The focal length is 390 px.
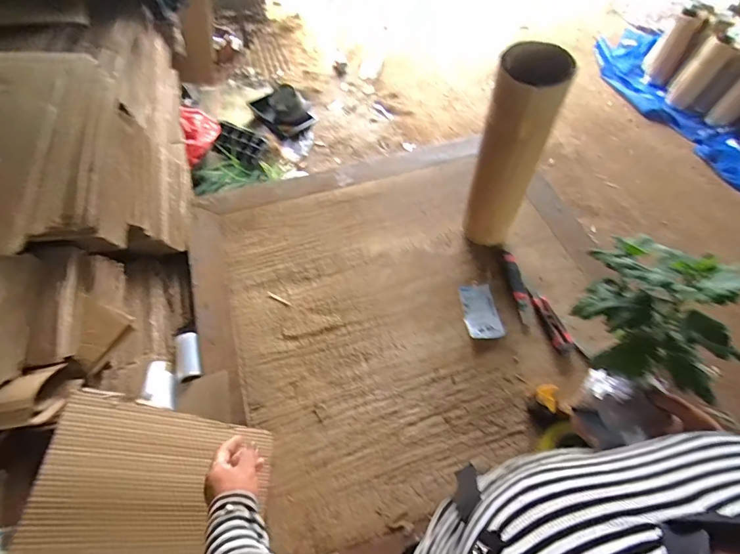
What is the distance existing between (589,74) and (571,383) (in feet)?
7.416

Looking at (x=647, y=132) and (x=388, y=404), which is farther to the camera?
(x=647, y=132)

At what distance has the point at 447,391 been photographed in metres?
0.799

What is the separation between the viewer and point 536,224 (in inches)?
39.73

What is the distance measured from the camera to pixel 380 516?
686 millimetres

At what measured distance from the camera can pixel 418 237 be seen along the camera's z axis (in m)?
1.001

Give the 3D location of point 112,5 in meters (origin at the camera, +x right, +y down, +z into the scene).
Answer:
(-0.638, -0.674, 0.979)

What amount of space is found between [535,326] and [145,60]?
1.270 m

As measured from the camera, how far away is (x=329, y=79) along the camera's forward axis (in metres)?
2.253

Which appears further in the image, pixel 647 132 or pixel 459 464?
pixel 647 132

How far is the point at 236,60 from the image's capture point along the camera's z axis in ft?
6.961

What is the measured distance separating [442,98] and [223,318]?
1.824 m

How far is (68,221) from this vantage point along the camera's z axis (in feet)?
1.871

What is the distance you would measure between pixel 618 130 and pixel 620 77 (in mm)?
510

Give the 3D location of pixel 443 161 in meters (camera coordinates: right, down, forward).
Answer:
(0.215, -0.335, 1.147)

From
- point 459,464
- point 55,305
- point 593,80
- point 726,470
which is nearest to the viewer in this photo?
point 726,470

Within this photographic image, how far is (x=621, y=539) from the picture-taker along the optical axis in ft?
0.705

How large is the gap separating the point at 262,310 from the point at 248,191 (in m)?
0.366

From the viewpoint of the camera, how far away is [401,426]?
767mm

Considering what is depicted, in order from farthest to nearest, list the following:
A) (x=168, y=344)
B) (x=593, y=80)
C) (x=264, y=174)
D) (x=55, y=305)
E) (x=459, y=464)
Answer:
1. (x=593, y=80)
2. (x=264, y=174)
3. (x=168, y=344)
4. (x=459, y=464)
5. (x=55, y=305)

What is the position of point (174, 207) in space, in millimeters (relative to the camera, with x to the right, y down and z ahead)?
(-492, -175, 994)

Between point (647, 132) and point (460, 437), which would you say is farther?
point (647, 132)

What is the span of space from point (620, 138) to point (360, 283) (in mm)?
1806
